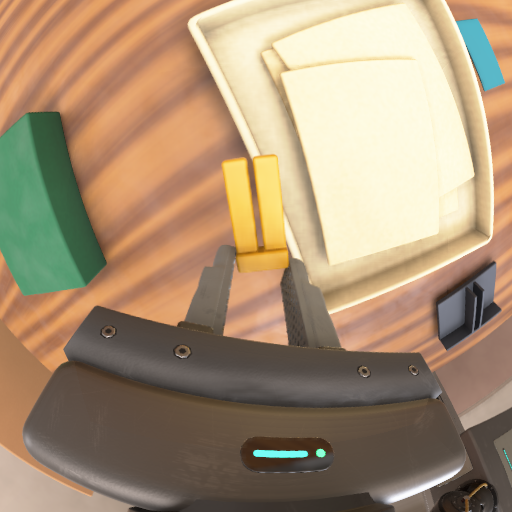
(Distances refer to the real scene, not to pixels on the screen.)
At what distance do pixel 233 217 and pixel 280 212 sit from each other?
25 mm

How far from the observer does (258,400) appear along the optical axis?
0.048 m

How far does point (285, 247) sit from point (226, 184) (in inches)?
1.90

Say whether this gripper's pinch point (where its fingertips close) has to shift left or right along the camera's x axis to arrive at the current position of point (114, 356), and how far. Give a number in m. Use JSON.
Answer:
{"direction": "left", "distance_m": 0.036}

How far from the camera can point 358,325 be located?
12.24 inches

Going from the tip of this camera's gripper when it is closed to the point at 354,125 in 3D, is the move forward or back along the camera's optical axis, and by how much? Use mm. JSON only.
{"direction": "forward", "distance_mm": 26}

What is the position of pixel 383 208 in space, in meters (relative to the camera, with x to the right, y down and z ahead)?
(0.124, -0.046, 0.213)

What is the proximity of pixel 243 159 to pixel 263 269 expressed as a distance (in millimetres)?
62

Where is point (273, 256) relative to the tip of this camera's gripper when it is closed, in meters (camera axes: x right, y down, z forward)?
(0.008, -0.006, -0.016)

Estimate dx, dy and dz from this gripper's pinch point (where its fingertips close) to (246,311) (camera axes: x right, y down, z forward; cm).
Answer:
(-1.4, 6.3, 14.5)

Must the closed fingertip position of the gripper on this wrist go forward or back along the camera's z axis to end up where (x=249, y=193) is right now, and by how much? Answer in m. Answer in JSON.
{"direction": "back", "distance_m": 0.028}

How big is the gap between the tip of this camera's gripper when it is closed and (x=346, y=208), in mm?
114

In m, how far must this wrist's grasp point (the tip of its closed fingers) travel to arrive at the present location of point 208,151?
0.129

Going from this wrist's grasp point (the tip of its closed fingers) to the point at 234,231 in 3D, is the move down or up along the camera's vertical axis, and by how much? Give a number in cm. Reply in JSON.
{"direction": "up", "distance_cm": 2.0}

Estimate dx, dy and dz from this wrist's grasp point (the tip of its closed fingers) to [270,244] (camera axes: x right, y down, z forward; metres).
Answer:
(0.006, -0.012, -0.015)

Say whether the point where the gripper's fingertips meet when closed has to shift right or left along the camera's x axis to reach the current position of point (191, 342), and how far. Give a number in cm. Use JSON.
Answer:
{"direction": "left", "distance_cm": 1.9}

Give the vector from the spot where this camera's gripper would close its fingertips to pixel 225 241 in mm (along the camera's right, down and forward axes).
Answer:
(-34, -21, 102)

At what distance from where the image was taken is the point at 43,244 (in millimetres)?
196

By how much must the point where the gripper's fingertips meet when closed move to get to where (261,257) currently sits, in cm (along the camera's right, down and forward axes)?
(0.1, -0.5, -1.6)

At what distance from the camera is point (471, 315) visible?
266 mm
